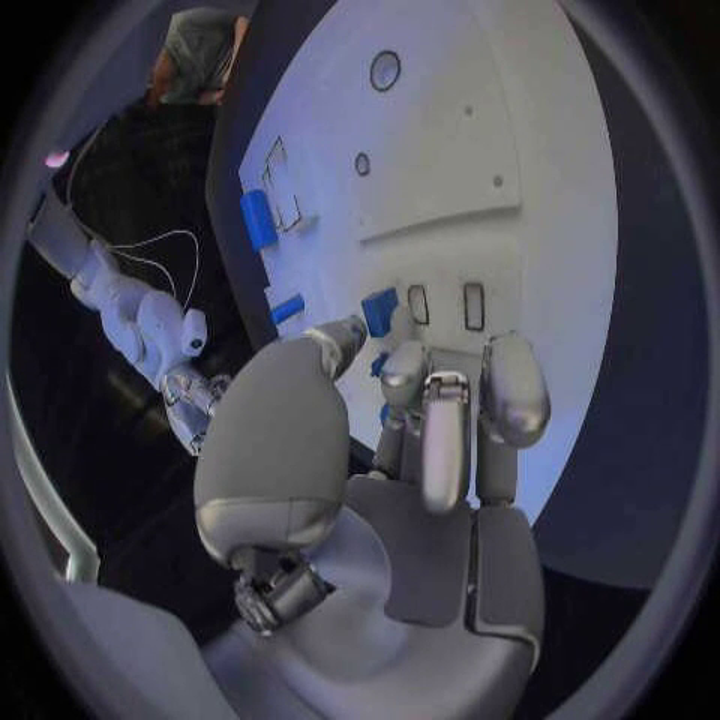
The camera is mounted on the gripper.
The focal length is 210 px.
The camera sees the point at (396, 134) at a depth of 0.09 meters.
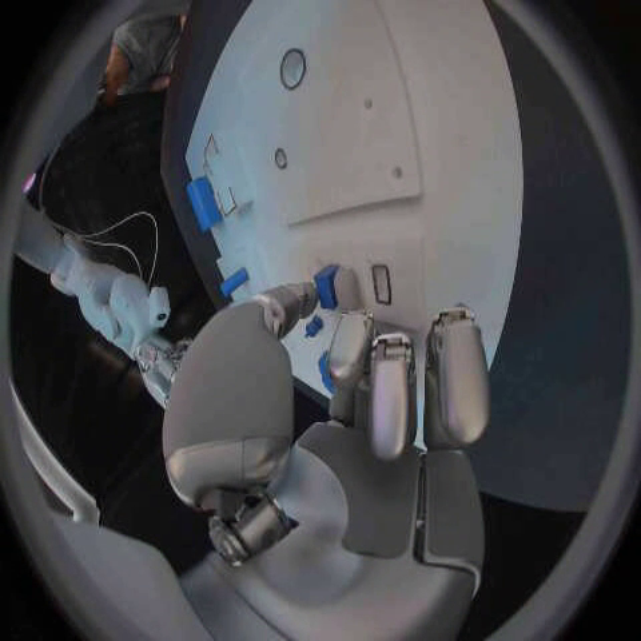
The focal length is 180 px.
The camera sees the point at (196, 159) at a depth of 0.18 meters.
